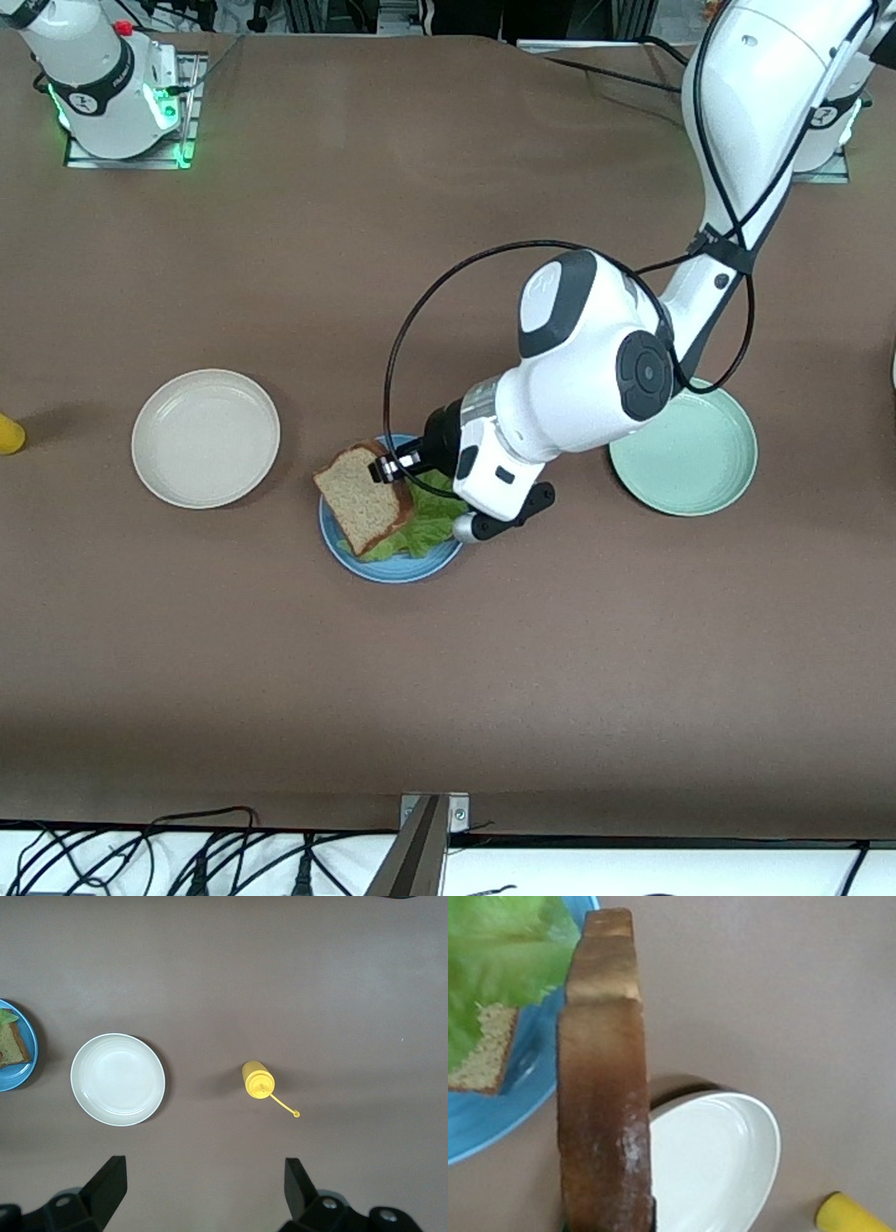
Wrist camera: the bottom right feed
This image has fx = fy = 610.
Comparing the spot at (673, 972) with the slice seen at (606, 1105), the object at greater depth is the spot at (673, 972).
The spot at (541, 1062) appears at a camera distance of 34.1 cm.
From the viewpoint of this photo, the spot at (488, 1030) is 30.2 cm away.
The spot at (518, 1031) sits 32.5 cm from the camera.
